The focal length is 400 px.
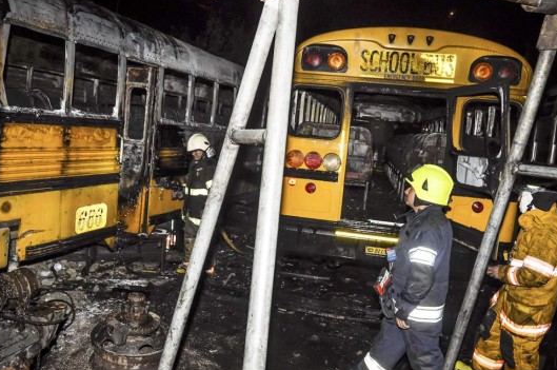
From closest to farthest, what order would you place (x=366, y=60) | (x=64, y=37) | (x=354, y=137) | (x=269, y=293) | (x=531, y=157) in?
1. (x=269, y=293)
2. (x=64, y=37)
3. (x=366, y=60)
4. (x=531, y=157)
5. (x=354, y=137)

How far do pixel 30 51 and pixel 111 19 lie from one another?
2250 mm

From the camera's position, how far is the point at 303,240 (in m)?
5.47

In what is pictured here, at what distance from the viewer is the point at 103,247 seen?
5994 mm

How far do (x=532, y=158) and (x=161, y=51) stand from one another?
5.87m

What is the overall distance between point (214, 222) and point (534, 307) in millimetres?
2888

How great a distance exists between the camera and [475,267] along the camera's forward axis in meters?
2.33

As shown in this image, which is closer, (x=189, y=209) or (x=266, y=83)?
(x=189, y=209)

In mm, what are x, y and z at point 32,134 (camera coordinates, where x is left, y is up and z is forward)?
(2523, 517, 4059)

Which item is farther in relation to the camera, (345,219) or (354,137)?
(354,137)

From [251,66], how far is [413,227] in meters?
1.99

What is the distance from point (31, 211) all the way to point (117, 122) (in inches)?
63.3

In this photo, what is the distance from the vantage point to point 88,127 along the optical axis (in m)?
4.77

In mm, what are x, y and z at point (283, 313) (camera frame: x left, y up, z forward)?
(-62, -1527, 4733)

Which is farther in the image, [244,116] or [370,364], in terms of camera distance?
[370,364]

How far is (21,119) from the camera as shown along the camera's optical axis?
3.93 meters

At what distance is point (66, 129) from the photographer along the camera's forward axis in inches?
176

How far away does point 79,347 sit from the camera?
375 centimetres

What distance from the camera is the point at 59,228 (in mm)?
4529

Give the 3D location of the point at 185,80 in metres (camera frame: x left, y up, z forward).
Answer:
(1.61, 1.81, 6.93)

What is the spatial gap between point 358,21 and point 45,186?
2362 cm

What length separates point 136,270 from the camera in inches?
225

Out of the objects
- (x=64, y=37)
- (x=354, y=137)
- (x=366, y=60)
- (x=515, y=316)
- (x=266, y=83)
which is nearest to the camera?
(x=515, y=316)
